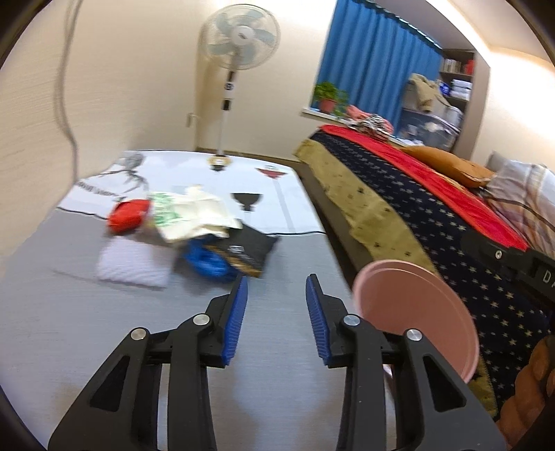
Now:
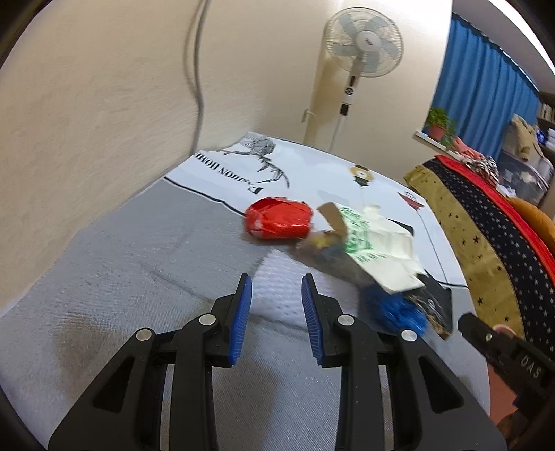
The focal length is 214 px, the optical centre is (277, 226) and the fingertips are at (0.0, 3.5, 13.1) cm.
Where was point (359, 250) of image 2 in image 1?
[167, 221]
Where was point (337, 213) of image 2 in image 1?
[150, 198]
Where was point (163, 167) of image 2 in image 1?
[55, 200]
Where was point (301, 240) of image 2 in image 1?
[140, 226]
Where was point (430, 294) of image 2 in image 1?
[238, 241]
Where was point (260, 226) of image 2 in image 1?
[110, 223]
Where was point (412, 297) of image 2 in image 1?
[211, 246]
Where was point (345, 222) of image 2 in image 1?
[152, 203]
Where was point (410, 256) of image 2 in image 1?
[224, 215]
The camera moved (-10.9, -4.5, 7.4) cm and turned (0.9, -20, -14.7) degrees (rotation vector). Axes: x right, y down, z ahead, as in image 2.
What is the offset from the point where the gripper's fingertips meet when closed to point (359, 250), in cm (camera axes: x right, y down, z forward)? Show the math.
Same point in image 1: (167, 221)
Lens distortion: too large to triangulate
Depth ~ 17.6 cm
Right of the camera ~ 7.1 cm
Down from the camera ~ 2.1 cm
Offset = (right, down, depth) - fingertips = (7.1, 2.1, 17.6) - (0.0, 3.5, 13.1) = (7.1, -1.4, 4.5) cm
Would closing now pinch that exact spot? no
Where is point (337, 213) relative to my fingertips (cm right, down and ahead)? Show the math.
Same point in image 1: (150, 198)
Lens distortion: too large to triangulate
Depth ~ 19.0 cm
Right of the camera ~ 5.5 cm
Down from the camera ~ -1.3 cm
Offset = (right, down, depth) - fingertips = (5.5, -1.3, 19.0) - (0.0, 3.5, 13.1) = (5.5, -4.8, 5.9) cm
Would closing now pinch that exact spot? no
